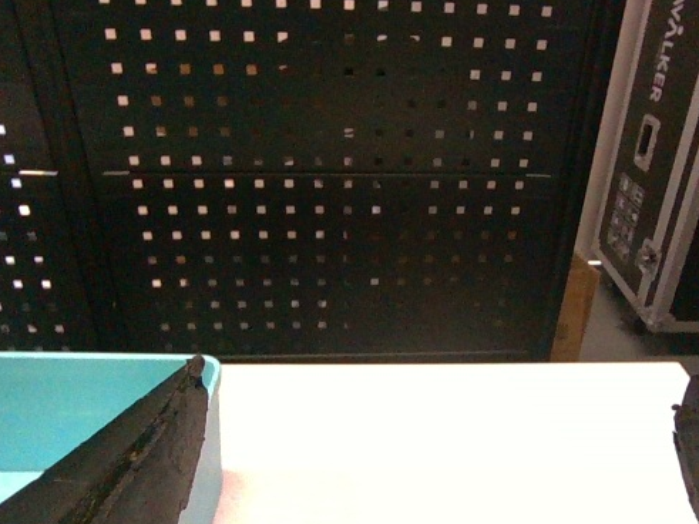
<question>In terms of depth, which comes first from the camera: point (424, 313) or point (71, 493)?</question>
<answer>point (71, 493)</answer>
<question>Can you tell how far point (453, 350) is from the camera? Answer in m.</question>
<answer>0.880</answer>
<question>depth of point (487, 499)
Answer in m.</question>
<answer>0.419</answer>
